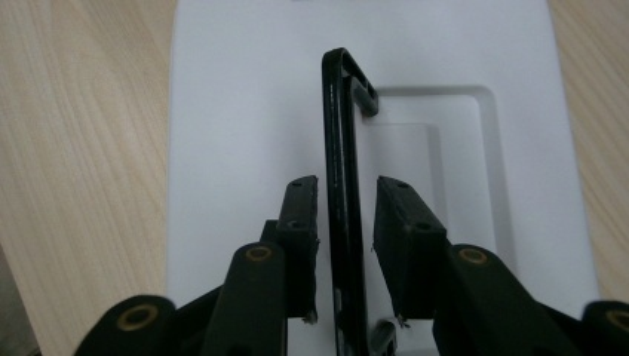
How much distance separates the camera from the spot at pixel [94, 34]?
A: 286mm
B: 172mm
B
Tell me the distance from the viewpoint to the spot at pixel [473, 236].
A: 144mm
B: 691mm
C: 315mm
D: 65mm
A
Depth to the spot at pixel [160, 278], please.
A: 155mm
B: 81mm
A
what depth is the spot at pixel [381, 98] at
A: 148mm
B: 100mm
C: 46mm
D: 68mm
A
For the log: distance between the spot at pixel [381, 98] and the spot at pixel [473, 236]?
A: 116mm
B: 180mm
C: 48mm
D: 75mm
D
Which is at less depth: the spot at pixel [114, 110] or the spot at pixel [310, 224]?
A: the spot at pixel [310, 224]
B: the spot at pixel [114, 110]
A
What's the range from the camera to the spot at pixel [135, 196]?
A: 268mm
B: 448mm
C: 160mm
C
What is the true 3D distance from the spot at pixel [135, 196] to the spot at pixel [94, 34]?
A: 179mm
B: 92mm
B
